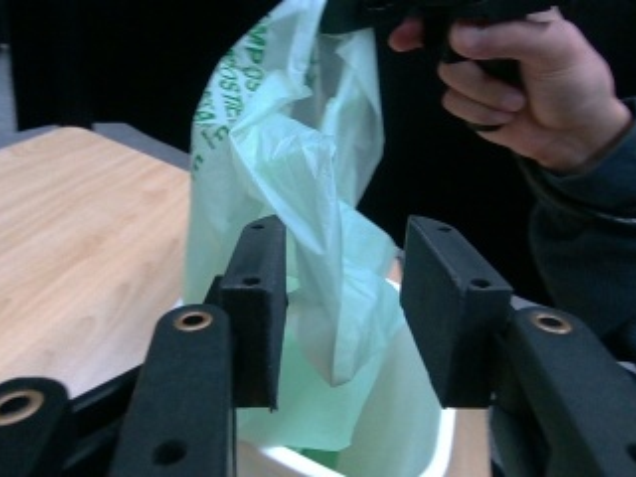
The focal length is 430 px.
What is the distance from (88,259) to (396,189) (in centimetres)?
98.2

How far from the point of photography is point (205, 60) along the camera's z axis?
1.334 metres

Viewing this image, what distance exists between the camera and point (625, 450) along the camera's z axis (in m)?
0.047

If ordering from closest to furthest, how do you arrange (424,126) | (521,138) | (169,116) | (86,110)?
(521,138) → (424,126) → (86,110) → (169,116)

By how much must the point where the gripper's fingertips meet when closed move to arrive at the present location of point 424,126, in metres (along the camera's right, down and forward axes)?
(0.281, -0.312, 1.064)

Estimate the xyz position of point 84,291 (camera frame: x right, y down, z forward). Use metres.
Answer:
(-0.205, 0.046, 0.372)

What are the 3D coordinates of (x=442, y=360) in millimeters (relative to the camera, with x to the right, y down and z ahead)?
(23, 23, 80)

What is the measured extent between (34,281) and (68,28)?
1.109m

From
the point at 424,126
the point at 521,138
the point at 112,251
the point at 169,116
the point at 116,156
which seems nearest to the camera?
the point at 521,138

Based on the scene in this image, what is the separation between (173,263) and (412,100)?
3.015ft

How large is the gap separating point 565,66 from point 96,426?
25.9 centimetres

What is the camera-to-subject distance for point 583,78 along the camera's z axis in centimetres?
23.3

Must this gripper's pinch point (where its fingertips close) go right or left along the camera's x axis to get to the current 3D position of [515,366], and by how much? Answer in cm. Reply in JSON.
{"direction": "right", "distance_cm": 2.4}

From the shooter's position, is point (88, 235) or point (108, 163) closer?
point (88, 235)

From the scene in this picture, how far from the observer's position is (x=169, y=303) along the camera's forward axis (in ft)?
1.280

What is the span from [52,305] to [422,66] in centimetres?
104.3

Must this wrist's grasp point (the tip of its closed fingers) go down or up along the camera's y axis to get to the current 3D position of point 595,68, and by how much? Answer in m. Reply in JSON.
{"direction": "up", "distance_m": 0.099}

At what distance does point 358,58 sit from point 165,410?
7.68 inches

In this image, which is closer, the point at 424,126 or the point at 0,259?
the point at 0,259

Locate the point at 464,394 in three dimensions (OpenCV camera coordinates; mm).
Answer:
(27, 28, 79)

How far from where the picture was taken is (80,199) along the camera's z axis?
0.471m

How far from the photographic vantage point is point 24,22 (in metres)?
1.161

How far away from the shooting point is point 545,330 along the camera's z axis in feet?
0.221

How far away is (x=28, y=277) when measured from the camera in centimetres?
36.5

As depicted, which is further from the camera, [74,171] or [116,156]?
[116,156]

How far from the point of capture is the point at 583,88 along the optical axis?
23.7cm

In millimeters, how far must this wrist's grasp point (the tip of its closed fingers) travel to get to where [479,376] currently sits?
46
